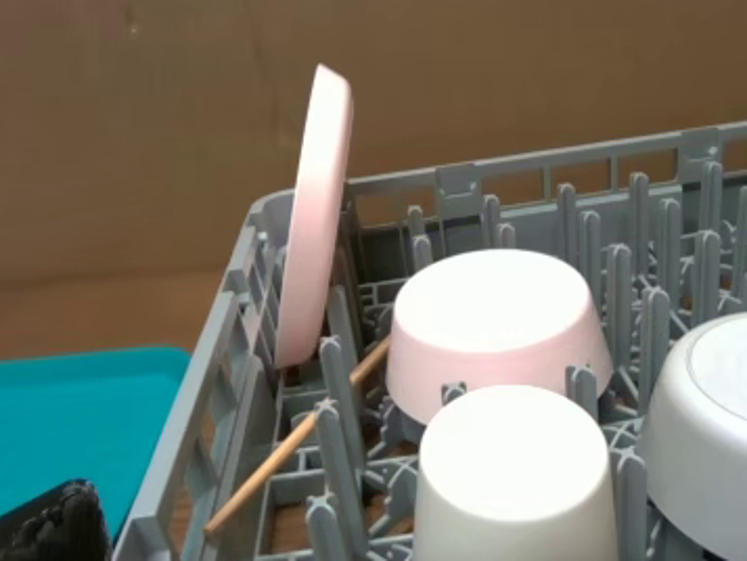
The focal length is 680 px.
Input: Does the small white cup seen at (513,509) lie closer than 2.9 inches to the tips of the claw?
Output: no
Input: Does the stick seen at (281,453) lie closer than 10 inches to the tips of the claw?
Output: yes
